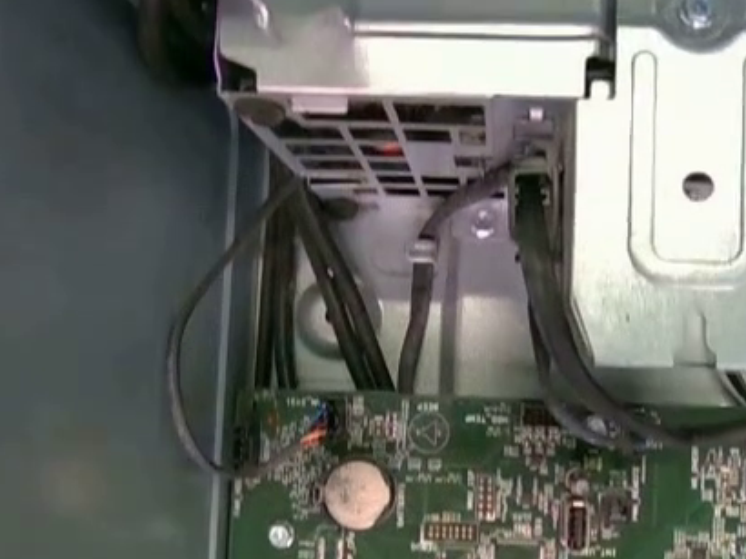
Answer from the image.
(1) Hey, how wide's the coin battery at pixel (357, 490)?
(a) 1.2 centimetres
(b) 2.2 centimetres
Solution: b
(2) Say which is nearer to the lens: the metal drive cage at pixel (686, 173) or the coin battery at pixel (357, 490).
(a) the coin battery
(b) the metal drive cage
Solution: b
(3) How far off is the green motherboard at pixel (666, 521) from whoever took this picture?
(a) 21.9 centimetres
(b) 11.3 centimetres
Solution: a
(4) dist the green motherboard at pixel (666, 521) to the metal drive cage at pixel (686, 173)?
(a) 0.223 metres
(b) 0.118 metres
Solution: b
